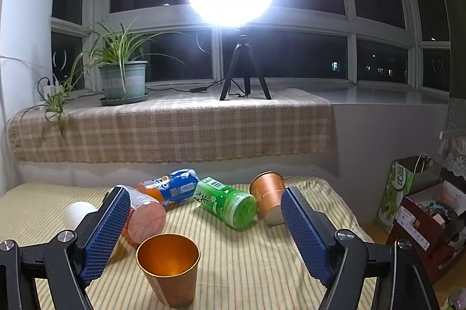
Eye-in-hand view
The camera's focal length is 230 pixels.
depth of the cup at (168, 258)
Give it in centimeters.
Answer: 25.1
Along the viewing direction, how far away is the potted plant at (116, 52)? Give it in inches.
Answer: 22.2
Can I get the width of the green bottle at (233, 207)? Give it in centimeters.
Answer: 5.9
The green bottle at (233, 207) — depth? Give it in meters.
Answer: 0.358
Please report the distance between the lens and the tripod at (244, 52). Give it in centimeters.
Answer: 56.0
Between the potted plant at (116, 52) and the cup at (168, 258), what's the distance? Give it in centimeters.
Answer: 52.5
